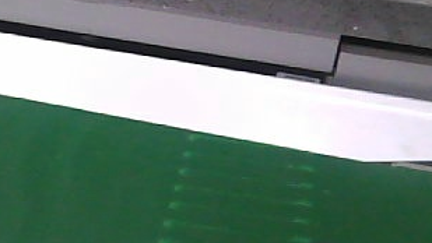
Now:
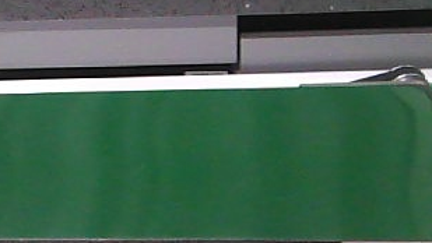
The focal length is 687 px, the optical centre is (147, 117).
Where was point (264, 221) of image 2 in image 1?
out of view
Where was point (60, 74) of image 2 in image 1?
[154, 52]
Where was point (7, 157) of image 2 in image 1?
[108, 200]
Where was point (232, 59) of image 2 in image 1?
[328, 69]
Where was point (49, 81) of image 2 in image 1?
[143, 59]
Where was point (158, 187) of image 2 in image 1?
out of view
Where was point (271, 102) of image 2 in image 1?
[364, 180]
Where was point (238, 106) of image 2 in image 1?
[330, 179]
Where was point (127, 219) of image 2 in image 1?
out of view
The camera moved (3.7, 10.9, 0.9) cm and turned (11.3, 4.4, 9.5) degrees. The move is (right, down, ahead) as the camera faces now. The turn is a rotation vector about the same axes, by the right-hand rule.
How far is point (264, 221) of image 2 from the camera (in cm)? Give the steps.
In image 1: out of view, so can't triangulate
Depth by eye ≈ 30.6 cm
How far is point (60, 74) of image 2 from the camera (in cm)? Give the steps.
In image 1: (154, 52)
Lens distortion: small
Without the rotation = (154, 52) rotated by (-11.3, -4.4, -9.5) degrees = (102, 192)
Shift in y = 192 - 74 = 118 px
Pixels from centre = 192 - 117 = 75 px
Depth = (focal length × move down - pixels from centre × move ahead) / shift = (687 × 10.9 - 75 × 0.9) / 118 = (7488.3 - 67.5) / 118 = 7420.8 / 118 = 62.9 cm
